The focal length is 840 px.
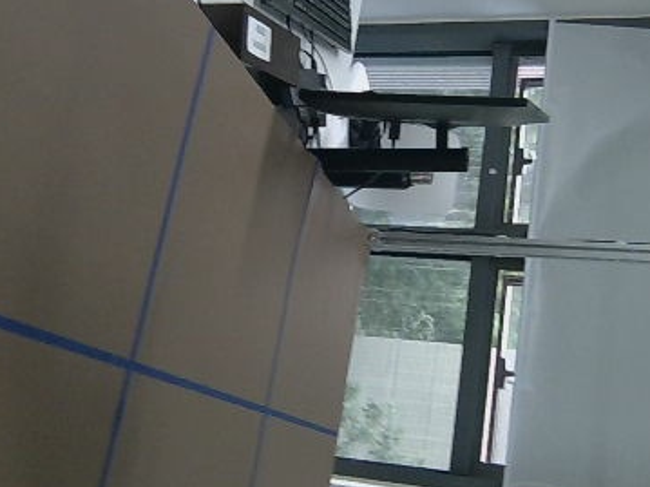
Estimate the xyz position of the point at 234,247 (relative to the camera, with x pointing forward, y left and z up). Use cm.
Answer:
(97.3, 10.4, -0.4)

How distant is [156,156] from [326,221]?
17.93 inches

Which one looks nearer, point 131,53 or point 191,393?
point 131,53

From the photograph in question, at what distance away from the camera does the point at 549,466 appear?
272.8 centimetres

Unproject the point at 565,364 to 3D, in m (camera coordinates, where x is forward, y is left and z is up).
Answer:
(2.757, -0.794, -0.400)

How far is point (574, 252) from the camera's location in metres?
2.045

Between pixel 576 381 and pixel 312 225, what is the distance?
6.002 feet

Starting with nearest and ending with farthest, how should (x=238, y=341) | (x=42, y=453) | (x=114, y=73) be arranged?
(x=42, y=453) → (x=114, y=73) → (x=238, y=341)

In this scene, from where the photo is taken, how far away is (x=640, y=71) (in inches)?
114.00

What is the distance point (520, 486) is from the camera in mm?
2741

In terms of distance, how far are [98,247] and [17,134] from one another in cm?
14.0

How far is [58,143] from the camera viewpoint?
27.28 inches

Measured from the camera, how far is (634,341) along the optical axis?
2.714m

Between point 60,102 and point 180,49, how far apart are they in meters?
0.187

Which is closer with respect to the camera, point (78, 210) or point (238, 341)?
point (78, 210)

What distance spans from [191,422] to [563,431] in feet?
6.858

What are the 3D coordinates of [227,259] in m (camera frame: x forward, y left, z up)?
(0.957, 0.110, -0.018)

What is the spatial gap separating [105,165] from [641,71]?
101.00 inches

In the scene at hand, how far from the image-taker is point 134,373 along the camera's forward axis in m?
0.814

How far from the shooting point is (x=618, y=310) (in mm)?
2740

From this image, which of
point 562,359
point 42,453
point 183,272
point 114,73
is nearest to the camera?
point 42,453

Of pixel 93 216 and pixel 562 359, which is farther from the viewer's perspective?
pixel 562 359

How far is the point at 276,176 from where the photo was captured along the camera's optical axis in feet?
3.504
